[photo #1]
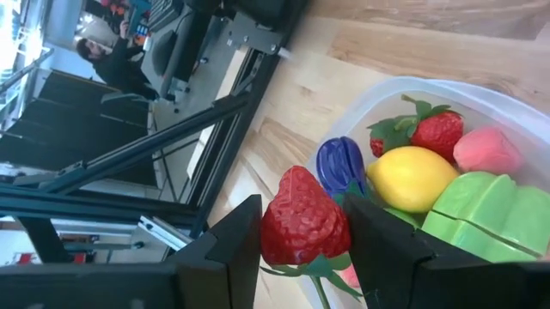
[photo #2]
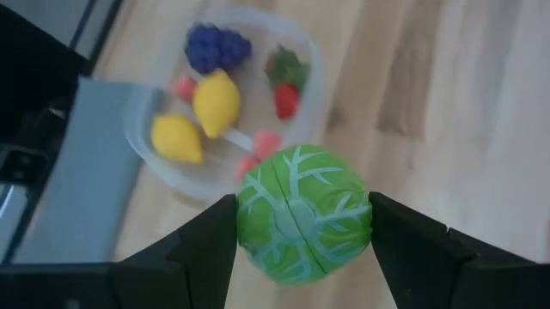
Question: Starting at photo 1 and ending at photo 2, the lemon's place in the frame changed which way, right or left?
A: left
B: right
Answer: A

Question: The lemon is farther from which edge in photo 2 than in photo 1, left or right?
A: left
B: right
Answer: B

